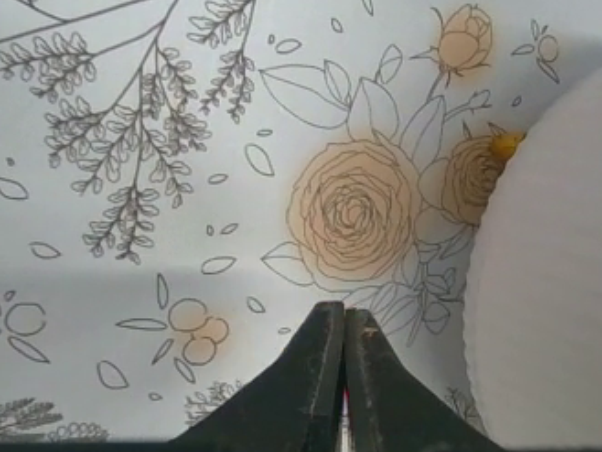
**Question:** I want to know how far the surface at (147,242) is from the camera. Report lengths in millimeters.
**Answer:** 171 millimeters.

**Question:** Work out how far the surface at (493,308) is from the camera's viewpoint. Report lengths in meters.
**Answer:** 0.175 meters.

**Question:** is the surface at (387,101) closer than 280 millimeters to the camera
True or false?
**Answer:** True.

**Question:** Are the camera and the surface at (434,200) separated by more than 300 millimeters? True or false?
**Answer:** False.

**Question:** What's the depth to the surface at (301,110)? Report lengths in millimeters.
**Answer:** 181 millimeters.

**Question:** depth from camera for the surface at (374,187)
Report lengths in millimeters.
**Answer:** 192 millimeters.

